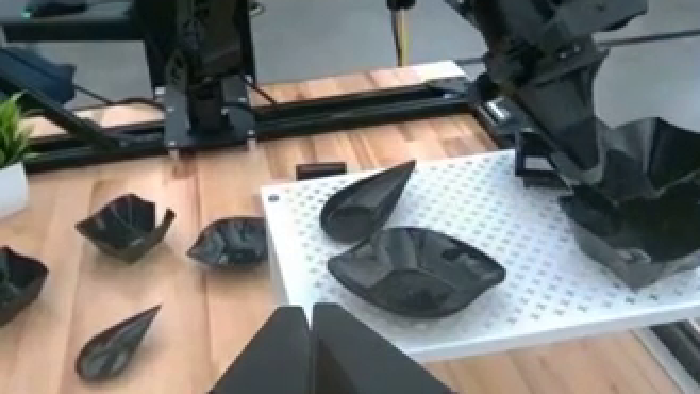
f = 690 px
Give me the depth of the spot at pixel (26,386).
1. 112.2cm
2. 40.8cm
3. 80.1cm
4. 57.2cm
4. 57.2cm

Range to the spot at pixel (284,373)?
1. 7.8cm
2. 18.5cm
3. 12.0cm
1. 7.8cm

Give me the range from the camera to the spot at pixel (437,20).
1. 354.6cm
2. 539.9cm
1. 354.6cm

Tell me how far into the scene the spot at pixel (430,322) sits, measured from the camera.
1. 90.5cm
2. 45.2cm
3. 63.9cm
2. 45.2cm

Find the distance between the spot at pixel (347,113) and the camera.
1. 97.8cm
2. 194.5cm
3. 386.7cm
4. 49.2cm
1. 97.8cm

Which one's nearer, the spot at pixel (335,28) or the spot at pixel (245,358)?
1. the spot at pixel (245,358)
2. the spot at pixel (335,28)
1. the spot at pixel (245,358)

